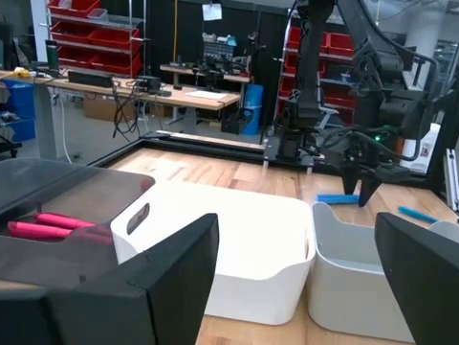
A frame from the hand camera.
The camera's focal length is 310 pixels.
In the direction the gripper is pointing, how far off is the red marker near (66, 221)?
Answer:
Close to 252 mm.
How far must the arm move sideways so the gripper is aligned with the red marker near (66, 221)?
Answer:
About 275 mm to the left, I think.
